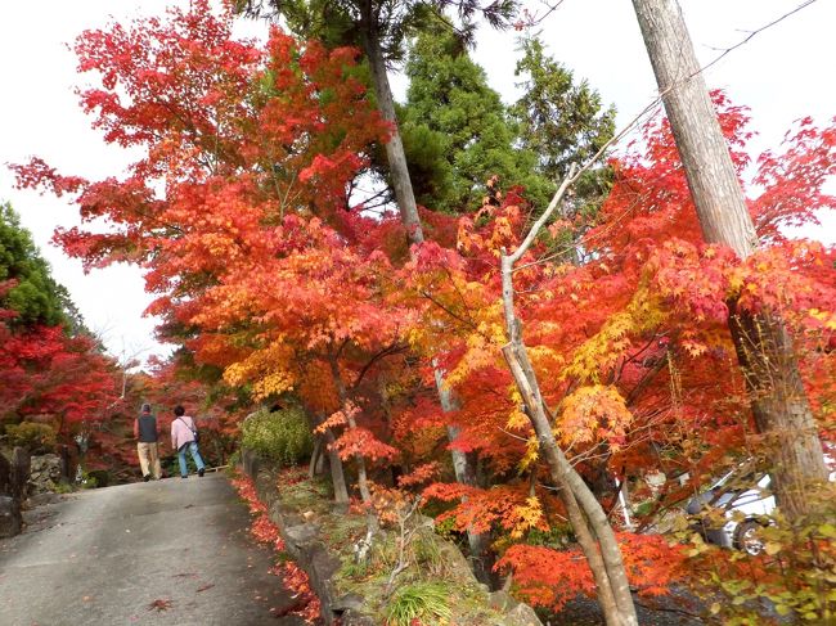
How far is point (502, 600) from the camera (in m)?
4.793
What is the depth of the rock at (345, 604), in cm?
496.5
